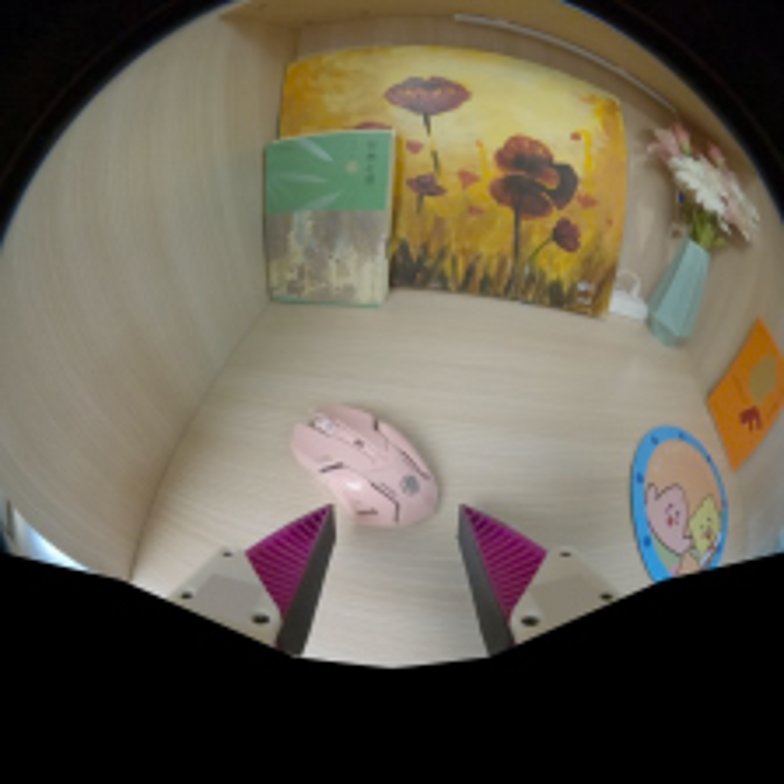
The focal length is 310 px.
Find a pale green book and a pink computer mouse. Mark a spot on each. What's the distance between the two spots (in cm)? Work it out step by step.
Pale green book: at (330, 218), depth ≈ 32.7 cm
Pink computer mouse: at (365, 460), depth ≈ 19.8 cm
Offset across the image ≈ 26.3 cm
Depth offset = 32.7 − 19.8 = 12.9 cm
Straight-line distance = √(offset across the image² + depth offset²) = √(26.3² + 12.9²) = 29.3 cm
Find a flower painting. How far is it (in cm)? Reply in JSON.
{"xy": [491, 176], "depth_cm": 30.0}
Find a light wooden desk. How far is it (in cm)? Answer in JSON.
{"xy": [526, 386], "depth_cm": 29.6}
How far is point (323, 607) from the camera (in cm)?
16.2
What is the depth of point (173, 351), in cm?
23.1
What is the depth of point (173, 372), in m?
0.234
